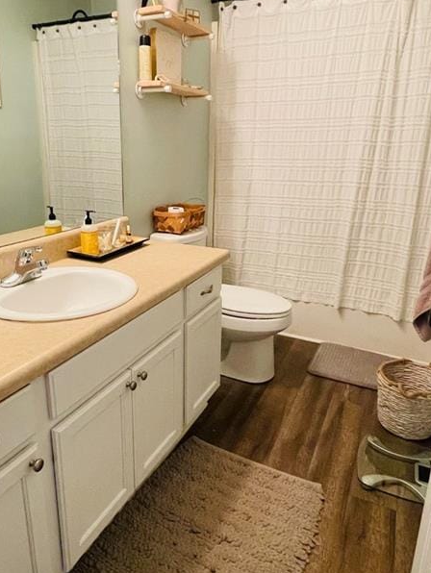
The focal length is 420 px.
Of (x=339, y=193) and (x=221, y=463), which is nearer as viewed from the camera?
(x=221, y=463)

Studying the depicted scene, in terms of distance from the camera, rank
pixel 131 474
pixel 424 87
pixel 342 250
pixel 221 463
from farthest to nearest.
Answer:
pixel 342 250 → pixel 424 87 → pixel 221 463 → pixel 131 474

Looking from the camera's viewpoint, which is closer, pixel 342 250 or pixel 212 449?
pixel 212 449

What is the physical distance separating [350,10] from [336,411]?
214 cm

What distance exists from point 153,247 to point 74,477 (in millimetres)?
997

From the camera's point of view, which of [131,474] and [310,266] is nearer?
[131,474]

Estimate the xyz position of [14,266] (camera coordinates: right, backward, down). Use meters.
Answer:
(-0.68, -1.39, -0.07)

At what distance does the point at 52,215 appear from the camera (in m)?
1.58

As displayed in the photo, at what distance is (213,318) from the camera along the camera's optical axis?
70.6 inches

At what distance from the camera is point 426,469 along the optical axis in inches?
69.9

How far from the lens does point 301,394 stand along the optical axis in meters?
2.29

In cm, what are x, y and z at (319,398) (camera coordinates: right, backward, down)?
(54, -226, 58)

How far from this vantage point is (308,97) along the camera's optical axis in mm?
2447

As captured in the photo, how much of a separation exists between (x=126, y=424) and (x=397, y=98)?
85.1 inches

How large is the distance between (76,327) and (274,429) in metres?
1.28

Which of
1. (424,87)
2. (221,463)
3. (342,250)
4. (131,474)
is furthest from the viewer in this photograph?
(342,250)

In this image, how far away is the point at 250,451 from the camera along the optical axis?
1869 millimetres

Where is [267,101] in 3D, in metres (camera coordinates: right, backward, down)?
(0.32, -2.54, -1.15)

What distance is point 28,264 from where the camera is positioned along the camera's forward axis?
1.33m

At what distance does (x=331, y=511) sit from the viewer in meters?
1.59

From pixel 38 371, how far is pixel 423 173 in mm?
2234

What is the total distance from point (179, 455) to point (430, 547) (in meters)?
1.11

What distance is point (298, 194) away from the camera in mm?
2626
